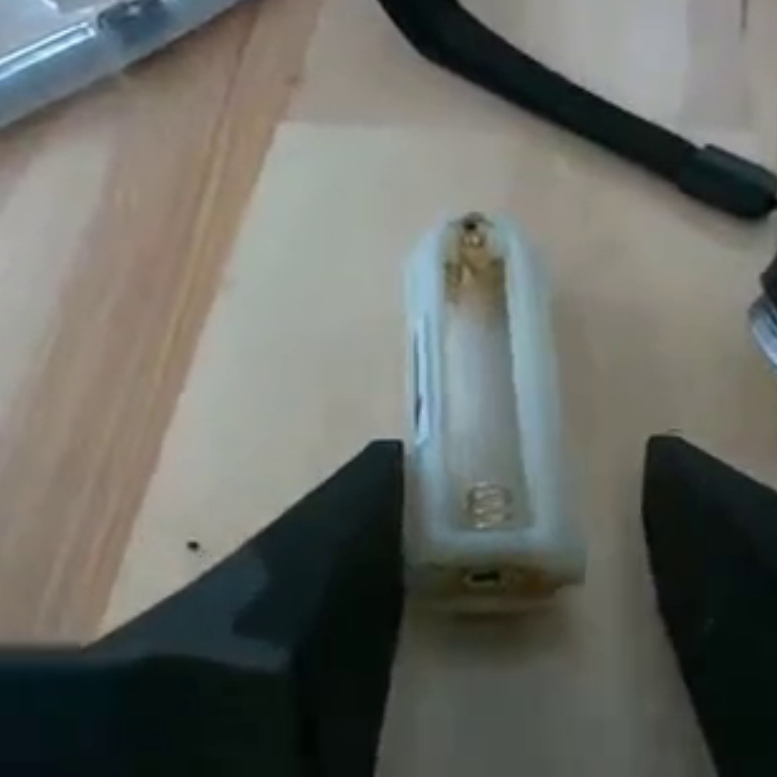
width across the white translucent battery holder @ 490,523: 0.02 meters
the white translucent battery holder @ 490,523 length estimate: 0.05 meters
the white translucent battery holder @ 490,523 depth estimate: 0.09 meters
